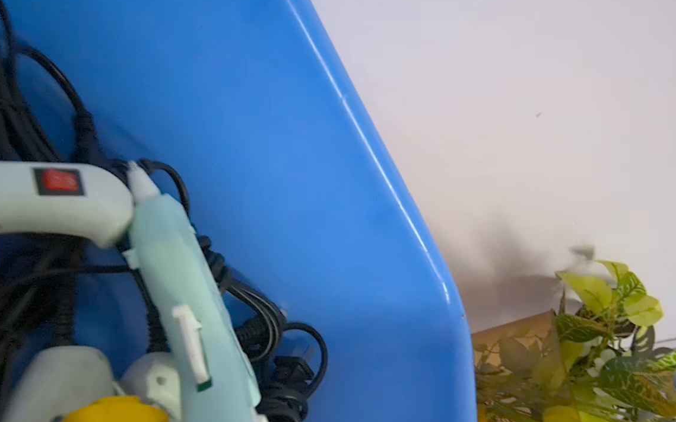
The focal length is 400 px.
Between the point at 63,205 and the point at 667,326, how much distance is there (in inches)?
27.43

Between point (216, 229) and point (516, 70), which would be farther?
point (516, 70)

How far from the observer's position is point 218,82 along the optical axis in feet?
0.67

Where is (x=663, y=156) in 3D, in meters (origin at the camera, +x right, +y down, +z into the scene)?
(0.244, -0.034, 0.333)

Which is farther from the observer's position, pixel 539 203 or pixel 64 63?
pixel 539 203

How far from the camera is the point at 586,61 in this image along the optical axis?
27.8 centimetres

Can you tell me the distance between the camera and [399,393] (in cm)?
22.7

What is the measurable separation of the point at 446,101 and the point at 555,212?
0.541ft

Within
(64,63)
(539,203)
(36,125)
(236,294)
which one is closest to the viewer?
(36,125)

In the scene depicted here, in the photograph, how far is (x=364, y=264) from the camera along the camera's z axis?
0.25 meters

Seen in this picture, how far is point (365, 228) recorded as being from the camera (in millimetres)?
239

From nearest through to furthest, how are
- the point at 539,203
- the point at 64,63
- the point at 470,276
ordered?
the point at 64,63 → the point at 539,203 → the point at 470,276

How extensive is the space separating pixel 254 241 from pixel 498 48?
0.18m

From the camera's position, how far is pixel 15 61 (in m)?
0.17

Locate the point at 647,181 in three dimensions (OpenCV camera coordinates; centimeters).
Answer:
(24.8, -1.8, 35.3)

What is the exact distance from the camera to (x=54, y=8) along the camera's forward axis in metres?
0.18

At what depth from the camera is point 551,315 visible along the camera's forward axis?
414 millimetres

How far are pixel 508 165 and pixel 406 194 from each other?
0.15 m

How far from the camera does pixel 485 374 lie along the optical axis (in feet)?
1.36

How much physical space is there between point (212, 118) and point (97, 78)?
56 mm

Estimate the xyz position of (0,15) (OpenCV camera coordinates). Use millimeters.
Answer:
(-133, -70, 163)

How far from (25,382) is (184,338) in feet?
0.18

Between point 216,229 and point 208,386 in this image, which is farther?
point 216,229
